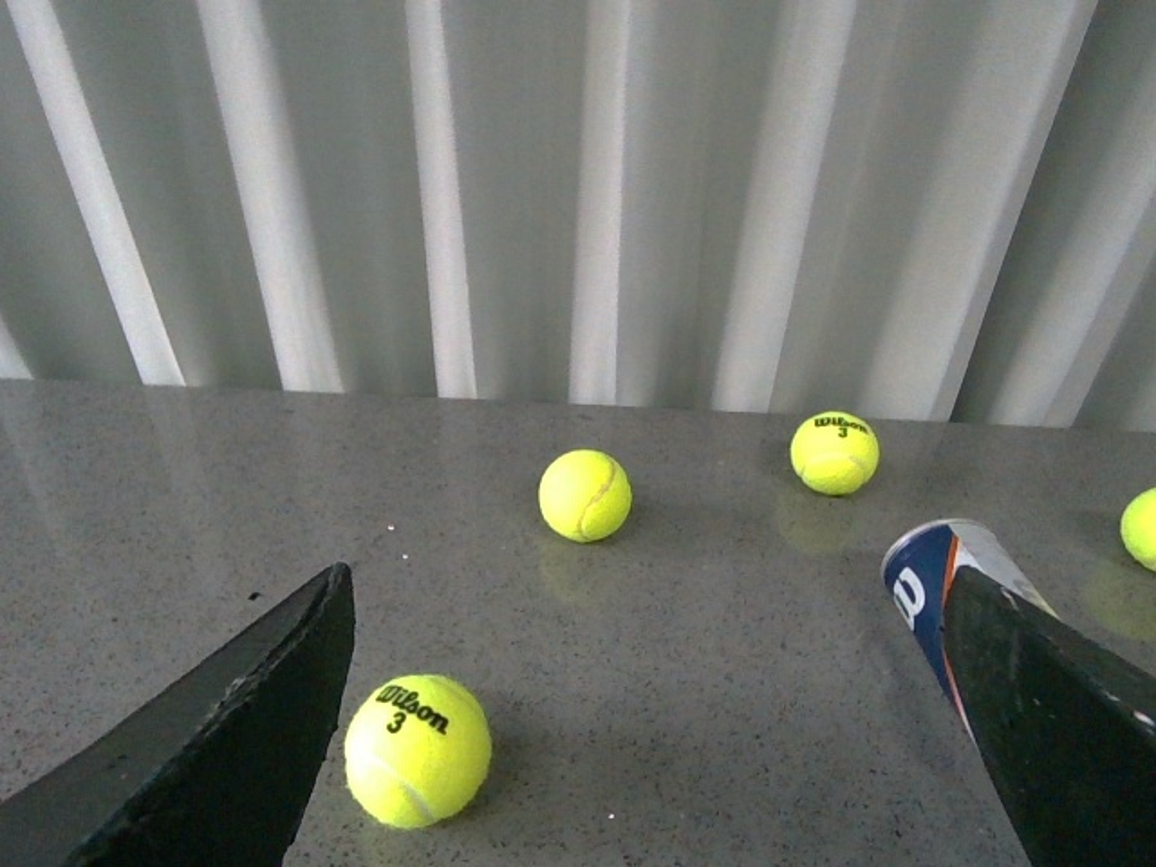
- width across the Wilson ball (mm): 67
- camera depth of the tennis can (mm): 390
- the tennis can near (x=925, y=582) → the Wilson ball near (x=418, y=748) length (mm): 276
